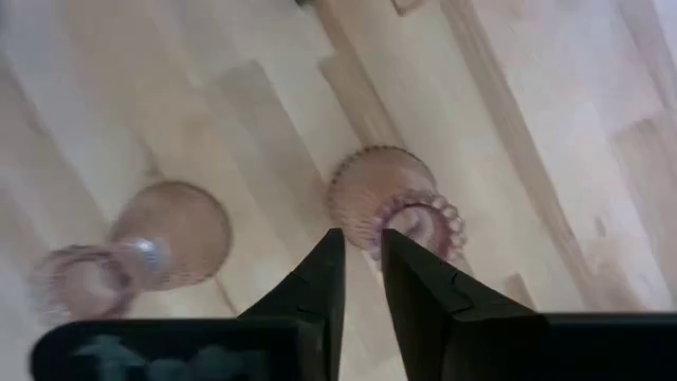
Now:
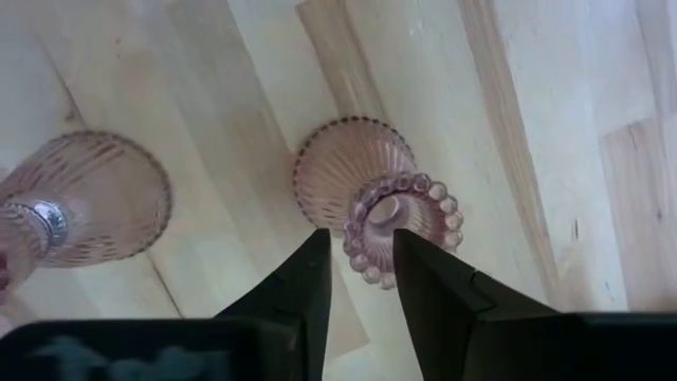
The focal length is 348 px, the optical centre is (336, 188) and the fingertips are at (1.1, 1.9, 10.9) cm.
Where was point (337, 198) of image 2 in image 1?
[366, 216]
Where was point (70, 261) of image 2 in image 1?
[160, 286]
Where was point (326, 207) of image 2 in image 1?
[358, 225]
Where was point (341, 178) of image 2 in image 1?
[366, 199]
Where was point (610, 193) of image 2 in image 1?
[630, 188]
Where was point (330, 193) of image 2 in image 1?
[360, 213]
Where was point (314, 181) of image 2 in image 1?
[346, 204]
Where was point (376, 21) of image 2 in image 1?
[386, 67]
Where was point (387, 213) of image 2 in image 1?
[406, 225]
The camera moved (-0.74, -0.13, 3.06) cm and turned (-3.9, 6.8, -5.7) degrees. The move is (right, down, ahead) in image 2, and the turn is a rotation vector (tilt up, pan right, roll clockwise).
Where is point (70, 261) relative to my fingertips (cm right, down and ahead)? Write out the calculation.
Match in image 1: (160, 286)
Lens distortion: small, but the point shifts too little to triangulate reliably
Depth by eye ≈ 16.9 cm
Right of the camera ≈ -13.2 cm
Down from the camera ≈ 3.6 cm
From the fingertips = (right, down, depth) − fingertips = (-13.2, 3.6, 16.9) − (1.1, 1.9, 10.9) = (-14.3, 1.7, 6.0) cm
Between the fingers? no
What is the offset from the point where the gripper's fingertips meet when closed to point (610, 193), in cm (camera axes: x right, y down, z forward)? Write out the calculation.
Match in image 1: (630, 188)
Lens distortion: small
Corrected for the turn = (630, 188) rotated by (3.9, -6.8, 5.7) degrees = (565, 190)
Shift in x = 565 − 610 = -45 px
Pixels from centre = 565 − 336 = 229 px
Depth = (focal length × move right − pixels from centre × move ahead) / shift = (348 × (-0.74) − 229 × 3.06) / (-45) = (-257.52 − 700.74) / (-45) = -958.26 / (-45) = 21.3 cm
Right of the camera ≈ 17.1 cm
Down from the camera ≈ 0.3 cm
From the fingertips = (right, down, depth) − fingertips = (17.1, 0.3, 21.3) − (1.1, 1.9, 10.9) = (16.0, -1.6, 10.4) cm
Between the fingers? no
